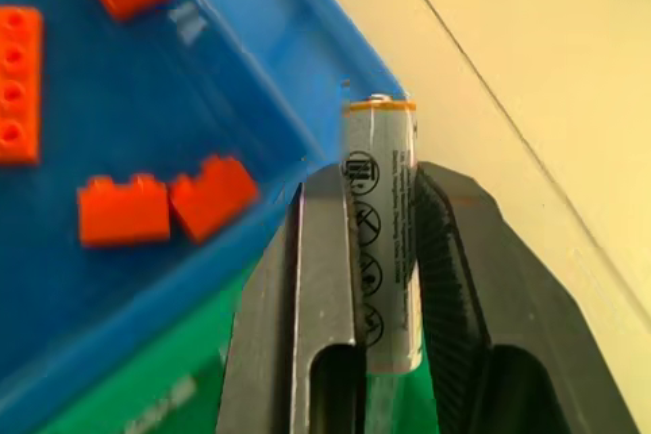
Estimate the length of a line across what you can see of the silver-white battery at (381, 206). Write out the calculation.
Real span ≈ 4.9 cm
Edges: (378, 96), (386, 374)
Span in the image = √((386 - 378)² + (374 - 96)²) = 278 px
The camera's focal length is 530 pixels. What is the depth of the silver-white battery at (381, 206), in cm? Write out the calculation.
Distance from the camera = focal length · real span / span in the image = 530 · 4.9 / 278 = 9.3 cm
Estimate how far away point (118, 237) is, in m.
0.182
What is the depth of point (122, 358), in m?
0.127
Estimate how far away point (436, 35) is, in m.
0.277
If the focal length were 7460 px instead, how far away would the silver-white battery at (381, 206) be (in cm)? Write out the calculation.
Distance from the camera = focal length · real span / span in the image = 7460 · 4.9 / 278 = 131.5 cm
